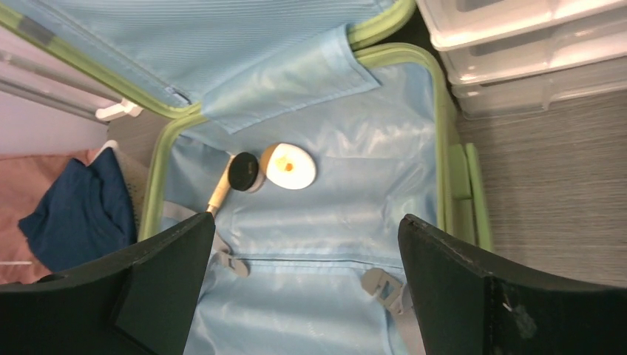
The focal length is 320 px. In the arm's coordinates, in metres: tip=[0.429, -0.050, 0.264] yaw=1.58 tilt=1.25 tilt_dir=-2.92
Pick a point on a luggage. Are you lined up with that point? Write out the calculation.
Luggage: pixel (262, 72)
Going straight down, the gripper lands at: (427, 257)
Error right in the picture ≈ -0.128 m
Error up in the picture ≈ 0.203 m
Picture right, in the arm's axes = (cos(yaw), sin(yaw)) = (cos(1.58), sin(1.58)) = (-0.009, 1.000)
Picture up, in the arm's axes = (-sin(yaw), cos(yaw)) = (-1.000, -0.009)
Move = error right · picture right + error up · picture up = -0.128 · (-0.009, 1.000) + 0.203 · (-1.000, -0.009) = (-0.202, -0.130) m
Goal = tip + move = (0.429, -0.050) + (-0.202, -0.130) = (0.227, -0.180) m
Distance to move = √((-0.202)² + (-0.130)²) = 0.240 m
Lined up (within 0.02 m)? 0.240 ≥ 0.02, so no
